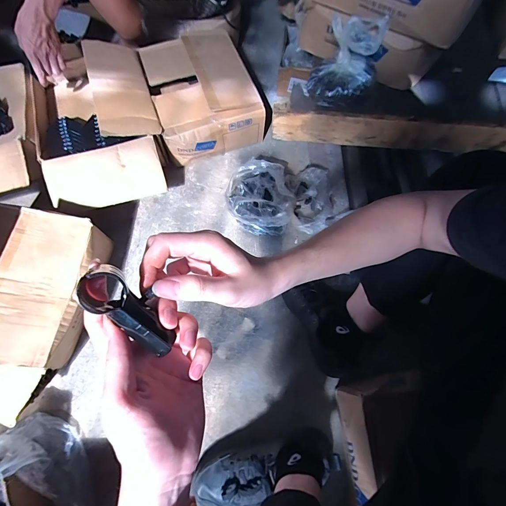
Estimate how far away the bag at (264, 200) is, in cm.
74.2
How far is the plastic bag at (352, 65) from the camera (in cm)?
64.7
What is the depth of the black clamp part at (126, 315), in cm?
22.0
